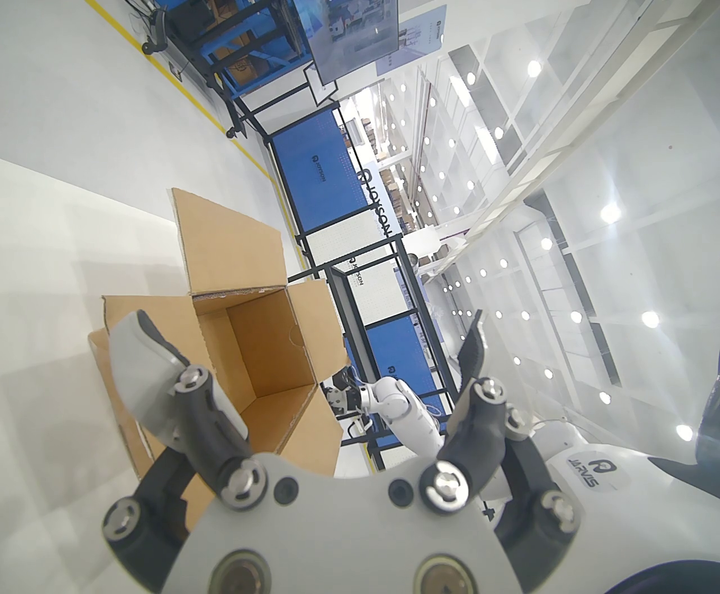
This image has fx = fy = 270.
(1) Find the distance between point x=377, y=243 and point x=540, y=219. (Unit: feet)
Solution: 16.1 ft.
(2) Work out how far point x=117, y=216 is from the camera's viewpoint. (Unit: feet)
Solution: 1.4 ft.
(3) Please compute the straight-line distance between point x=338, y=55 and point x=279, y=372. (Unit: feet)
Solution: 9.4 ft.
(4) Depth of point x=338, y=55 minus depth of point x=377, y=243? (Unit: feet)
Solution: 3.7 ft.
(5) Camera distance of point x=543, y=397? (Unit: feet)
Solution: 17.2 ft.
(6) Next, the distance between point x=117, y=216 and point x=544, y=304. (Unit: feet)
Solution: 20.2 ft.
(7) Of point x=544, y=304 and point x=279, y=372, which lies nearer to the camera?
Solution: Point x=279, y=372.
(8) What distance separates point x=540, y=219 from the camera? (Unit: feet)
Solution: 15.0 ft.
